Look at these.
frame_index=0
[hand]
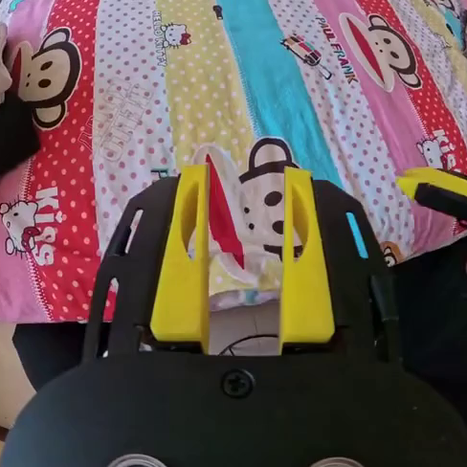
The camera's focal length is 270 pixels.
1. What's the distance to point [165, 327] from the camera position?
0.070 meters.
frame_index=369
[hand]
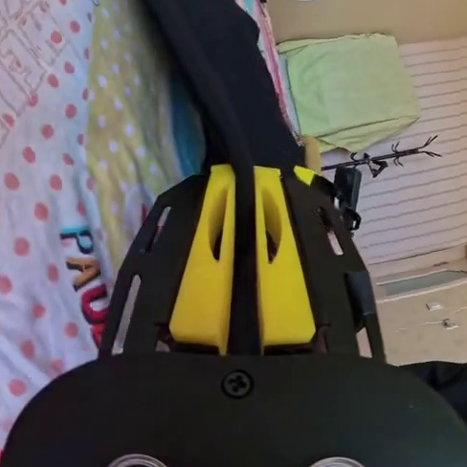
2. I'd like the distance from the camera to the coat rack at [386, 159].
2.027 meters.
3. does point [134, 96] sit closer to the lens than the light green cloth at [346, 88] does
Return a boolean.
True
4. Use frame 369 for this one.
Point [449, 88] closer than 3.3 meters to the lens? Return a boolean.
True
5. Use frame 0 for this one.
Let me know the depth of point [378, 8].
0.390 meters.
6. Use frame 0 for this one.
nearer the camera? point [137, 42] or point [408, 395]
Point [408, 395].
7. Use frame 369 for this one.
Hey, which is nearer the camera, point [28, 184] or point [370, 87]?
Point [28, 184].
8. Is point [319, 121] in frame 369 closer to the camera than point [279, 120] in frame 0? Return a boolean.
False
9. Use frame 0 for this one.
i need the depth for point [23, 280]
0.291 meters.
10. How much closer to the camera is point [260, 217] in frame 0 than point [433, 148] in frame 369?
1.641 meters.
